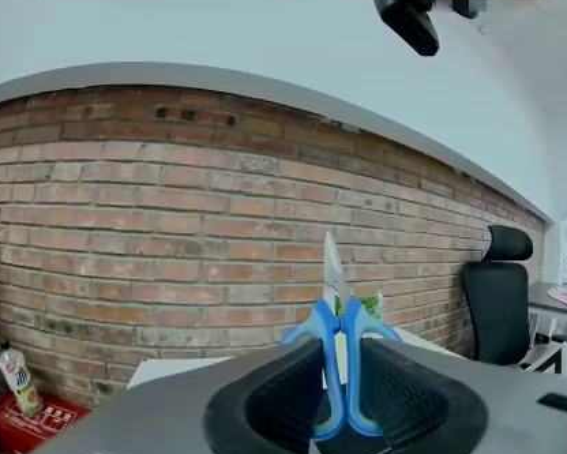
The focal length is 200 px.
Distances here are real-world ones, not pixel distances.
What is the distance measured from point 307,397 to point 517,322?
1.303 meters

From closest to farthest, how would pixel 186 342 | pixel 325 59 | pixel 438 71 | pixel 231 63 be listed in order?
pixel 231 63 < pixel 325 59 < pixel 186 342 < pixel 438 71

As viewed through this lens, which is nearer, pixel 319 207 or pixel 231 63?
pixel 231 63

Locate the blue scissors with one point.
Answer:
(340,363)

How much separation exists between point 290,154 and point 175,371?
65.5 centimetres

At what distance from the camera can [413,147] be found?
65.9 cm

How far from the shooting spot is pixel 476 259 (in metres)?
0.791

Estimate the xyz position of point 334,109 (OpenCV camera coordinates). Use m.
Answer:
(0.133, -0.345, 0.549)

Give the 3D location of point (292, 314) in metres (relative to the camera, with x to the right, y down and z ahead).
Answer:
(0.018, 0.257, 0.584)

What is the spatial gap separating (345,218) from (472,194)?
83.7 cm

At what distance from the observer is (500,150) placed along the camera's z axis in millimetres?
683

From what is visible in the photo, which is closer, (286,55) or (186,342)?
(286,55)

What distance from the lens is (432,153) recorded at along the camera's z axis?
0.654 m

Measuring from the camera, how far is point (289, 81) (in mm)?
464

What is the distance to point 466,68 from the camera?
2.115ft

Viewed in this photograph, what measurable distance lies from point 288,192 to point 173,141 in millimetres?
353

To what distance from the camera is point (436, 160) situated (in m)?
0.721

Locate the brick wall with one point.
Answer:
(150, 207)

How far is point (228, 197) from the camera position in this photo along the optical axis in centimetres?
57.3
